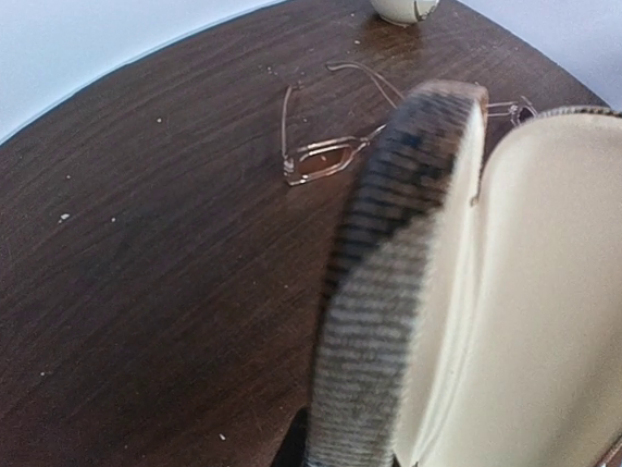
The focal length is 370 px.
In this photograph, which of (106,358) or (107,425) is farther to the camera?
(106,358)

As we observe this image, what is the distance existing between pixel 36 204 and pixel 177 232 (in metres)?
0.164

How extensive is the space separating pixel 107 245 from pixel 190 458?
18.2 centimetres

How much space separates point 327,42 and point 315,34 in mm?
28

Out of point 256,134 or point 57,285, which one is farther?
point 256,134

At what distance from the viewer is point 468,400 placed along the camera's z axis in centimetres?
11.6

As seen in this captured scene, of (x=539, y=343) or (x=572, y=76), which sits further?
(x=572, y=76)

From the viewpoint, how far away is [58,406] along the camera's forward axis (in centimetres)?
21.0

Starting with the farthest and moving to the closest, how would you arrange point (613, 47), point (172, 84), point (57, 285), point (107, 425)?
point (613, 47)
point (172, 84)
point (57, 285)
point (107, 425)

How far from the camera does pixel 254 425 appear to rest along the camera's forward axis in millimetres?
223

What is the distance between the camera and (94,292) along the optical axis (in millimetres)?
258

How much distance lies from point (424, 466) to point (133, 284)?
0.786 ft

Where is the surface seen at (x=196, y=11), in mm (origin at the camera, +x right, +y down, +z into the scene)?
(-168, -316, 443)

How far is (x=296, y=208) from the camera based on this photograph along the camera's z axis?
31.1 cm

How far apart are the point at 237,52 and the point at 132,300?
326mm

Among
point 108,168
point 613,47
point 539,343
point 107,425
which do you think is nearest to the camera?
point 539,343

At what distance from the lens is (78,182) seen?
0.308 meters

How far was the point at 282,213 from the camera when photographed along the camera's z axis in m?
0.307

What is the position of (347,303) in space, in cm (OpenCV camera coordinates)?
(0.5, 1.0, 5.0)

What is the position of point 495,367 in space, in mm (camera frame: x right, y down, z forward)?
(62, 45, 107)

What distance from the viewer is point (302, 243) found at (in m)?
0.294

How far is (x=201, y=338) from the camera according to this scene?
0.821 feet
